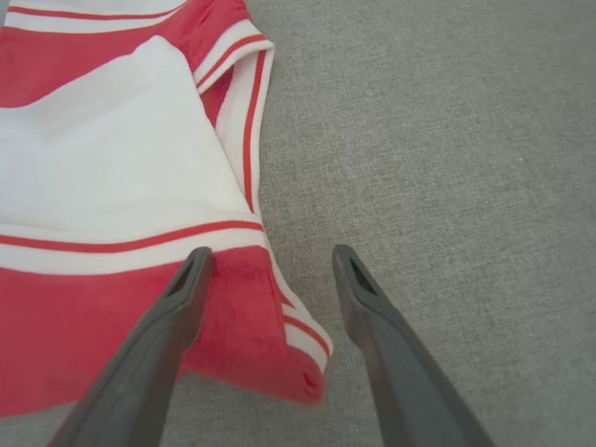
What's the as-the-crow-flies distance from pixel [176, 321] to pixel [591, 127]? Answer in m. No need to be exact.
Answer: 0.20 m
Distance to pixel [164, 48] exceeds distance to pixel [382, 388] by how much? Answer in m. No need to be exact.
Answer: 0.10 m
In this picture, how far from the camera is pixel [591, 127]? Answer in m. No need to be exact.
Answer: 0.15 m
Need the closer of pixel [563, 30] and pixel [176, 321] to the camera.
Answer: pixel [176, 321]
